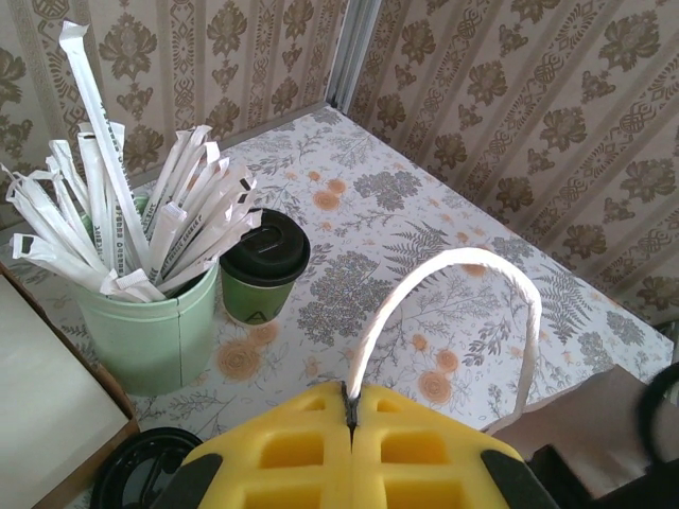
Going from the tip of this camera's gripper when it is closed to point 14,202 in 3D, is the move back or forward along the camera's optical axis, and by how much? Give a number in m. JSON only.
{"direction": "forward", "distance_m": 0.143}

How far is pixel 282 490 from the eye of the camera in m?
0.059

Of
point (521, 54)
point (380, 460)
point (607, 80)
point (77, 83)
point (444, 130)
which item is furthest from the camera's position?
point (444, 130)

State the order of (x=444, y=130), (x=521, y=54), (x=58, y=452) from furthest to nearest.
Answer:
(x=444, y=130) → (x=521, y=54) → (x=58, y=452)

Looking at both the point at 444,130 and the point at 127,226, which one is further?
the point at 444,130

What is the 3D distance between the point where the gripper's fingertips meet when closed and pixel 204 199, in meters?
0.251

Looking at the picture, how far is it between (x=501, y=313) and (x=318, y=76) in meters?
0.542

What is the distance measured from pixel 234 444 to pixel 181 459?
0.317m

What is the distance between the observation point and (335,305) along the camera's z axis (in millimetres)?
505

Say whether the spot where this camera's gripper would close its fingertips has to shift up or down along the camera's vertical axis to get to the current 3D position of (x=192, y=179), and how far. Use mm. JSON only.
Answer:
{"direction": "up", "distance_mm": 91}

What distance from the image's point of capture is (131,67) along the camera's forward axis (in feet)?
1.553

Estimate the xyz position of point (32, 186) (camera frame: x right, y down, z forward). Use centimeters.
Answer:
(-18.5, -4.1, 24.4)

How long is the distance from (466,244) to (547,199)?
0.616ft

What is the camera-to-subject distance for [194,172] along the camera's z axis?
30.0cm

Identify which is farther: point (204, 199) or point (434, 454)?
point (204, 199)

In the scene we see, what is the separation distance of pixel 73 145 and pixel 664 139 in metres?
0.763

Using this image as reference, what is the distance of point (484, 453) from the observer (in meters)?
0.063

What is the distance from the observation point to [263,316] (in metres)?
0.431

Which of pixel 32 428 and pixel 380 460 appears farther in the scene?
pixel 32 428

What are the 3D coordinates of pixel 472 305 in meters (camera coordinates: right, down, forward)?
(0.177, 0.069, 0.563)

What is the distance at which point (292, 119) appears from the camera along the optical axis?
0.760m

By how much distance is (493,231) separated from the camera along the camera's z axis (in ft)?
2.242

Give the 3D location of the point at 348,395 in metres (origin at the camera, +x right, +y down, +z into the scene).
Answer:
(0.001, 0.028, 0.084)

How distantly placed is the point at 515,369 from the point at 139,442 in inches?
16.61

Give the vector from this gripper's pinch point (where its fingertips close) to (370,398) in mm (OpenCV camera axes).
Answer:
(4, -6, -11)

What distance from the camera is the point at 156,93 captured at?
0.523 m

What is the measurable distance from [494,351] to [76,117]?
1.867 ft
